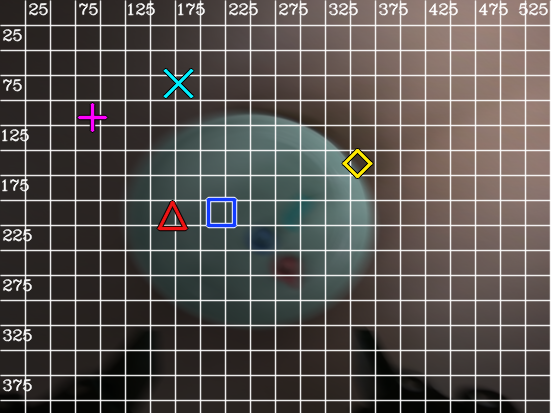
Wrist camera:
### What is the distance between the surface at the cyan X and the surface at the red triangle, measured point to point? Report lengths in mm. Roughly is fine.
The surface at the cyan X and the surface at the red triangle sit about 106 millimeters from each other.

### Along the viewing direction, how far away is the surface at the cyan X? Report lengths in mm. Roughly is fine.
The depth of the surface at the cyan X is 244 millimeters.

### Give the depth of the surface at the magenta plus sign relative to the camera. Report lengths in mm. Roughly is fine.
The camera sees the surface at the magenta plus sign at a depth of 252 millimeters.

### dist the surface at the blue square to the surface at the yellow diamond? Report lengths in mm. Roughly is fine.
Straight-line distance, the surface at the blue square to the surface at the yellow diamond: 121 millimeters.

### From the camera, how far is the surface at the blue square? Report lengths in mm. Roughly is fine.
Relative to the camera, the surface at the blue square sits at a depth of 285 millimeters.

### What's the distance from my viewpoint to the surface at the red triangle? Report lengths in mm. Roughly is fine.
The distance from the camera to the surface at the red triangle is 284 millimeters.

